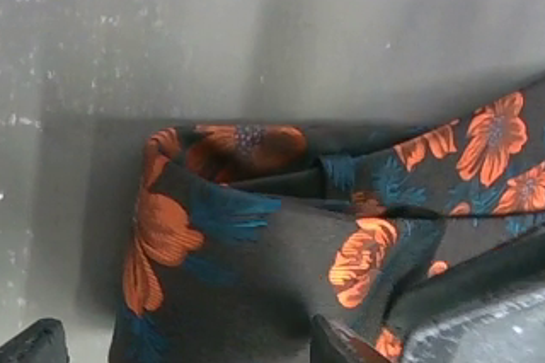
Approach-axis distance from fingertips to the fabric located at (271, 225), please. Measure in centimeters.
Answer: 1.2cm
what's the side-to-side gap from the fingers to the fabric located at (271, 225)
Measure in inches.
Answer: right 0.7in
